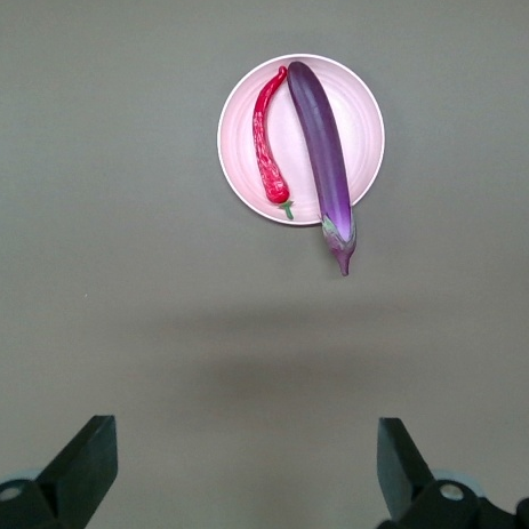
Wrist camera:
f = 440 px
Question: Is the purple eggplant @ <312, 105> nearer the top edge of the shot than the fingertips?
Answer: Yes.

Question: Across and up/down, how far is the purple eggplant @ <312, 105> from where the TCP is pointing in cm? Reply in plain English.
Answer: The horizontal and vertical correction to target the purple eggplant @ <312, 105> is 5.0 cm right and 20.4 cm up.

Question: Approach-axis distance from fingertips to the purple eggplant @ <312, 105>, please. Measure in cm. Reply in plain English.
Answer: Depth-wise, along the approach, the purple eggplant @ <312, 105> lies in front of the fingers by 34.8 cm.

